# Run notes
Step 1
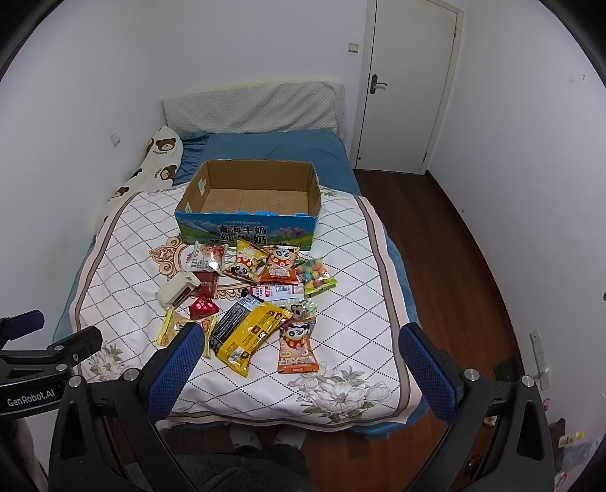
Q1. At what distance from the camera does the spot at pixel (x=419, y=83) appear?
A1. 56.4 inches

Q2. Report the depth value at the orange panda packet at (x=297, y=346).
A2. 17.4 inches

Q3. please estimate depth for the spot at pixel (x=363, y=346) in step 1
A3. 17.3 inches

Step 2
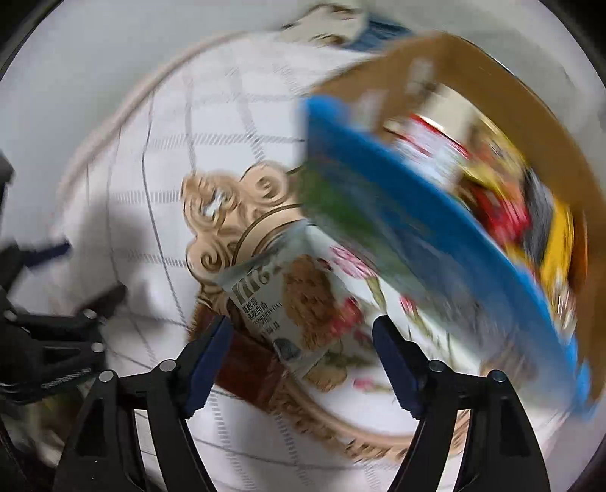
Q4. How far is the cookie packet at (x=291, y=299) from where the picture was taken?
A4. 6.3 inches

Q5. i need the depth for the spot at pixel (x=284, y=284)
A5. 6.4 inches

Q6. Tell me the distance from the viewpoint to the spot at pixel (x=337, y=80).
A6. 3.8 inches

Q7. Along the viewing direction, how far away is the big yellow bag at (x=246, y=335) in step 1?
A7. 17.6 inches

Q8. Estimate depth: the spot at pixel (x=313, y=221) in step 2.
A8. 6.4 inches

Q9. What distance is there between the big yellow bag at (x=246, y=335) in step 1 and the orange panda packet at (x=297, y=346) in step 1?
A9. 4.2 inches

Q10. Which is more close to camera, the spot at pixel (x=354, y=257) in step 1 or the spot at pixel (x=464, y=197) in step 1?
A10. The spot at pixel (x=354, y=257) in step 1

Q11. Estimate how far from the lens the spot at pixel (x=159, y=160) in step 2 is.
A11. 7.1 inches

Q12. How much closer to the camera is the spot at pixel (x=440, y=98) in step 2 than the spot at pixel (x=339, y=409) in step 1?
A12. 8.9 inches

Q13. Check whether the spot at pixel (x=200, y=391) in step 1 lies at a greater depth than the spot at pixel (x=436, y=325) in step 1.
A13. No

